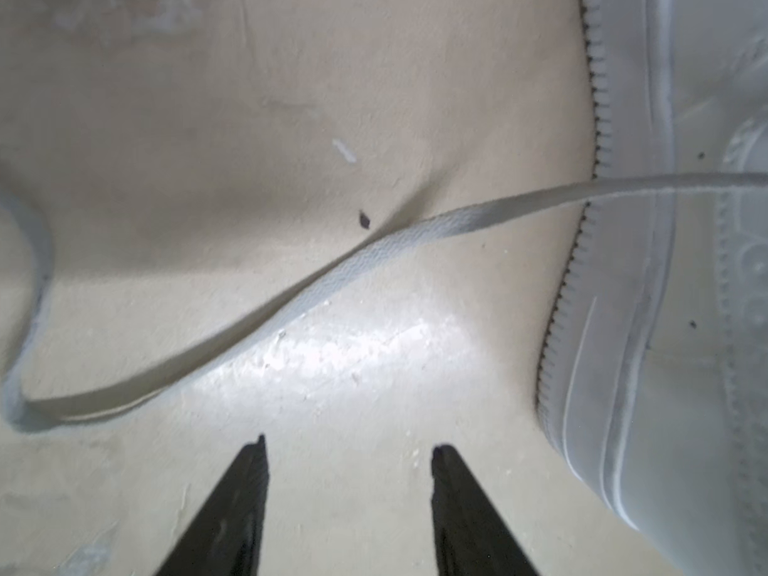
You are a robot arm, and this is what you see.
**Question:** Give the end-effector-frame move to the shoe near <758, 377>, all three parts.
[A] 10 cm to the left, 2 cm up, 1 cm forward
[B] 10 cm to the right, 2 cm up, 1 cm forward
**Answer:** [B]

